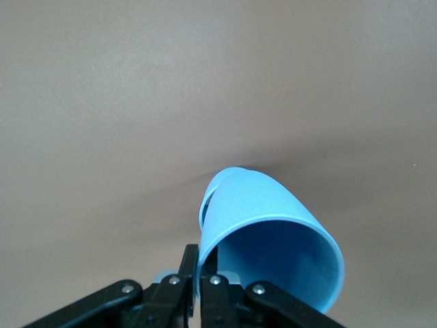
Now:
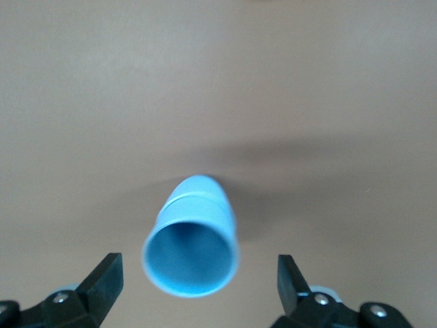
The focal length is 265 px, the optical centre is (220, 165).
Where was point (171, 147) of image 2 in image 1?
[199, 142]
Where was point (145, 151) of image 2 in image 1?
[172, 148]
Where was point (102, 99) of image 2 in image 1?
[125, 100]
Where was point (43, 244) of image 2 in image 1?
[79, 255]
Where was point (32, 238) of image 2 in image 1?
[67, 249]
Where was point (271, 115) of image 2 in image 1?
[300, 96]
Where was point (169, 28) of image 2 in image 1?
[186, 19]
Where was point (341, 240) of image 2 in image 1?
[389, 224]
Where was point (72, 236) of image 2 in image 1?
[106, 244]
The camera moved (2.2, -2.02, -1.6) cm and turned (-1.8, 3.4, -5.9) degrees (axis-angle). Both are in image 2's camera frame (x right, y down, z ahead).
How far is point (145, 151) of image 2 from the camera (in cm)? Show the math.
Match in image 1: (172, 148)
Lens distortion: small
Corrected for the turn = (172, 148) rotated by (1.8, -3.4, 5.9) degrees = (158, 134)
Disparity in y = 134 - 151 = -17 px
Pixels from centre = 134 - 165 = -31 px
Depth = (focal length × move down - pixels from centre × move ahead) / disparity = (265 × (-2.02) - (-31) × (-1.6)) / (-17) = (-535.3 - 49.6) / (-17) = -584.9 / (-17) = 34.4 cm
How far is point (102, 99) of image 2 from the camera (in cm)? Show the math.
Match in image 1: (125, 100)
Lens distortion: small
Corrected for the turn = (125, 100) rotated by (1.8, -3.4, 5.9) degrees = (114, 79)
Disparity in y = 79 - 99 = -20 px
Pixels from centre = 79 - 165 = -86 px
Depth = (focal length × move down - pixels from centre × move ahead) / disparity = (265 × (-2.02) - (-86) × (-1.6)) / (-20) = (-535.3 - 137.6) / (-20) = -672.9 / (-20) = 33.6 cm
